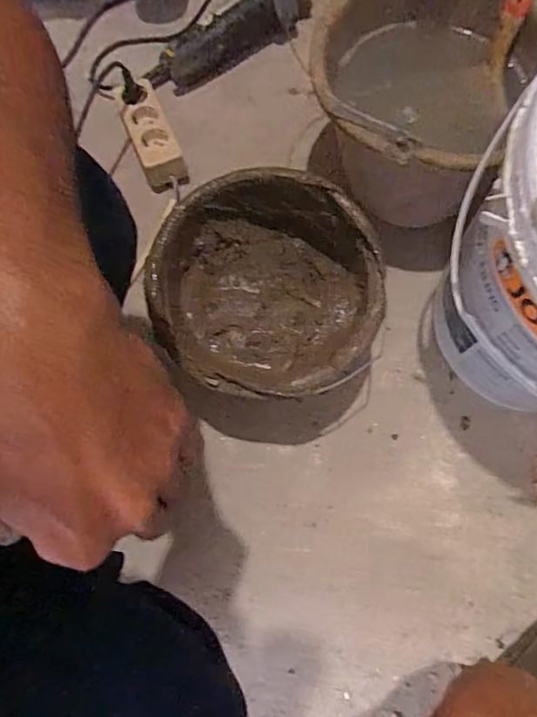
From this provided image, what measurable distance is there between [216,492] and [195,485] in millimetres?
29

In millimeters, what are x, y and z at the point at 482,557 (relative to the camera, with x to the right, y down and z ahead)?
(274, 256, 590)

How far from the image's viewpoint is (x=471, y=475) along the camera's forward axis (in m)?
0.619

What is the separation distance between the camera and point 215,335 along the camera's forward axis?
0.565m

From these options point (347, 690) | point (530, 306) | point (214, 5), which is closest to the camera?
point (530, 306)

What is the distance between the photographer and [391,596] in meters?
0.589

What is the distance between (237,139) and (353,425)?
518 millimetres

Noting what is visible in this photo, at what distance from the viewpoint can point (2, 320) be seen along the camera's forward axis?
171 mm

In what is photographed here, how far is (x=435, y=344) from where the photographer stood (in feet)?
2.165

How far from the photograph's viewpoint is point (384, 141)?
0.524 m

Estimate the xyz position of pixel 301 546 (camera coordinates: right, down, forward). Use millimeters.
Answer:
(44, 242, 614)

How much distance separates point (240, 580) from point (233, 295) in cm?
35.3

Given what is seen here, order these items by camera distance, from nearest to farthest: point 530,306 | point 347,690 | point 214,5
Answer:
point 530,306 → point 347,690 → point 214,5

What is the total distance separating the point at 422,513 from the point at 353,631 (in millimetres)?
170

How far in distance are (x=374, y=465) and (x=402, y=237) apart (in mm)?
345

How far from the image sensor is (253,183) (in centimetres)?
57.5

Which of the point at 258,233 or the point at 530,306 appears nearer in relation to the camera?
the point at 530,306

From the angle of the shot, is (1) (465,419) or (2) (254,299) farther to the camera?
(1) (465,419)

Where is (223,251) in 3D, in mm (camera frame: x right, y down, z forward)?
(-50, -125, 600)

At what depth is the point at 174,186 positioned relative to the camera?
759 millimetres

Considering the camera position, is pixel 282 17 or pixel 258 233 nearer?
pixel 258 233

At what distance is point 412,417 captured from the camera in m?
0.646

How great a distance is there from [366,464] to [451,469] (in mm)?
114
